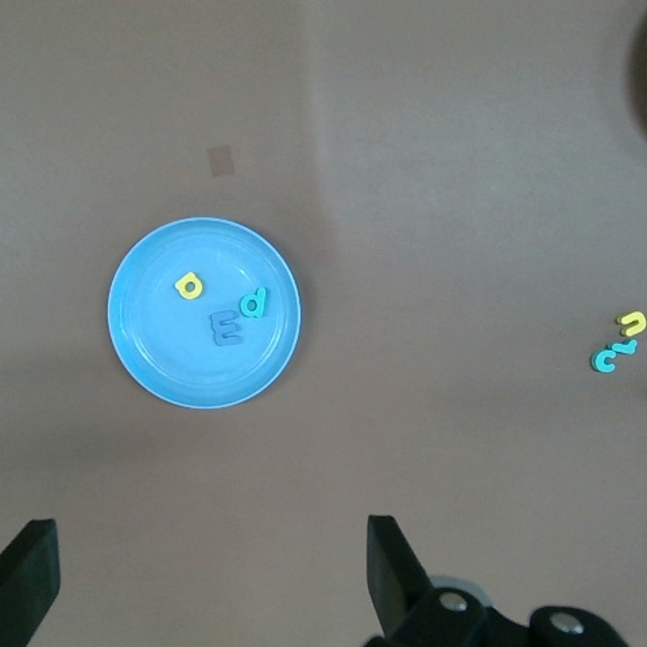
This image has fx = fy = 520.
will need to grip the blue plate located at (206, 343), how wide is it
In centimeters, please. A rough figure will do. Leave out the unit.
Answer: 20
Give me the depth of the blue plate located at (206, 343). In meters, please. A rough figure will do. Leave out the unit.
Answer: 0.56
